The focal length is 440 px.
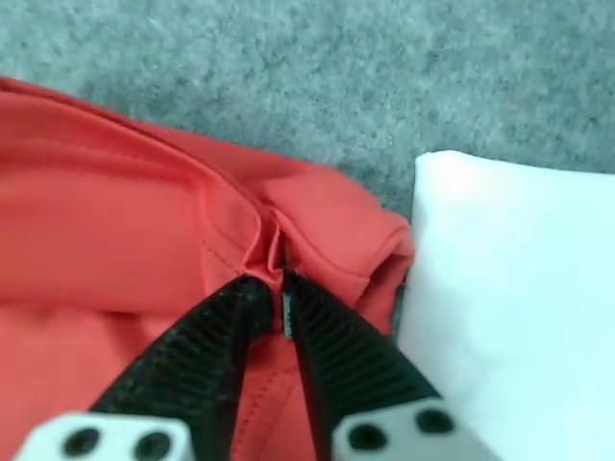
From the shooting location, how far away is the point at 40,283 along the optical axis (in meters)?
0.12

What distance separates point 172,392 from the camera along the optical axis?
85 millimetres

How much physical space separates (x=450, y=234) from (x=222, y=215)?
0.203 feet

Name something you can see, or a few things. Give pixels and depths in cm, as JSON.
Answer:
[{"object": "folded white shirt", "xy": [509, 289], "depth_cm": 11.6}]

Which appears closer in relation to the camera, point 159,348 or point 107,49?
point 159,348

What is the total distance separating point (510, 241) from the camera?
0.12 meters

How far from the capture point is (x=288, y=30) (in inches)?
4.95

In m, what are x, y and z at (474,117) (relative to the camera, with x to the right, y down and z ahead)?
(0.052, -0.032, 0.132)

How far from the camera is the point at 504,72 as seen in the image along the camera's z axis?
5.13 inches

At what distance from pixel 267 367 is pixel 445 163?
0.251 feet

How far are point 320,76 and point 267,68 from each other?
0.02 metres

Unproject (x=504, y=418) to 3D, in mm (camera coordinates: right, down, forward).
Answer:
(55, 52, 119)

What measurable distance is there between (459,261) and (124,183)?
0.09m

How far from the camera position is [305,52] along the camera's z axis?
127 mm

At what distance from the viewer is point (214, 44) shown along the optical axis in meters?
0.12

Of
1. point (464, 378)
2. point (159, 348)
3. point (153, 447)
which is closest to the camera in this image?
point (153, 447)

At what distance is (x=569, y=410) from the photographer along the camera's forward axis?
120 millimetres

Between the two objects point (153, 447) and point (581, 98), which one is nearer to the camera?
point (153, 447)
